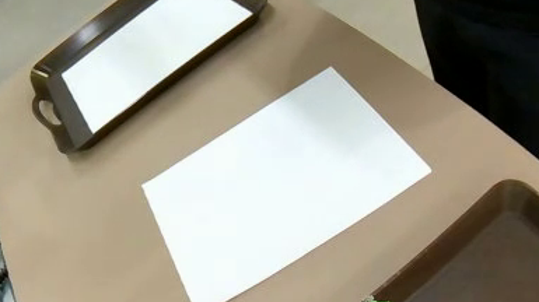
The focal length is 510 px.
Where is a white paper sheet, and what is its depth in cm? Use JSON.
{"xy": [275, 188], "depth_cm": 58.0}
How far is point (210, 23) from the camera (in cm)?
79.7
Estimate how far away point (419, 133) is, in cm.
54.1
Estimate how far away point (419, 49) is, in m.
1.718
